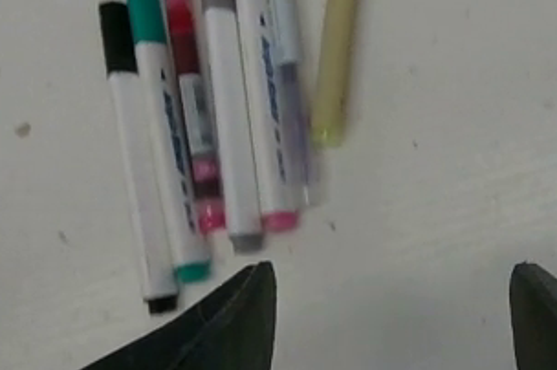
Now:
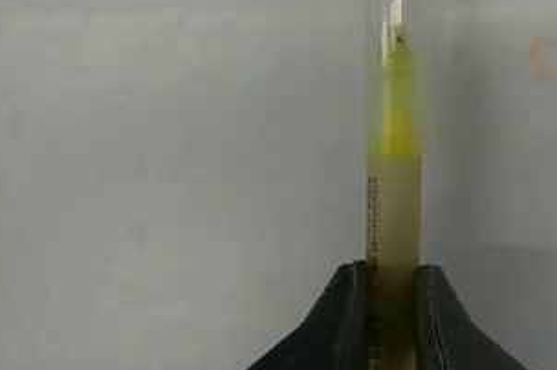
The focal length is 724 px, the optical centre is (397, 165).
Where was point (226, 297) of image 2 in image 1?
out of view
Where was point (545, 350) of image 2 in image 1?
out of view
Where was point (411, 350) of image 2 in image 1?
on the gripper
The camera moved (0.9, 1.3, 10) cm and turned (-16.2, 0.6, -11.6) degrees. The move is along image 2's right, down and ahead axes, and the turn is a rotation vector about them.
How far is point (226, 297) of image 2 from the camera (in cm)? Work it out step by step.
Match in image 1: out of view, so can't triangulate
Depth by eye ≈ 18.0 cm
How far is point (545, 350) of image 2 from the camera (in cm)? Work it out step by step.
Match in image 1: out of view, so can't triangulate
Depth by eye ≈ 17.2 cm
